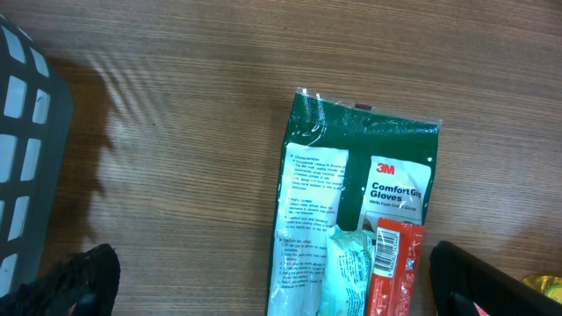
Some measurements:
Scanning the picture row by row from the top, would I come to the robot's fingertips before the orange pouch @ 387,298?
Yes

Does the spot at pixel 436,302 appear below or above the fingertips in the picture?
Below

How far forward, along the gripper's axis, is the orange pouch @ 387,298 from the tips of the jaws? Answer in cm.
6.4 centimetres

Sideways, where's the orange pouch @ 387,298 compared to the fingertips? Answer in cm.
7.4 centimetres right

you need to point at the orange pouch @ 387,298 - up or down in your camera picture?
Down

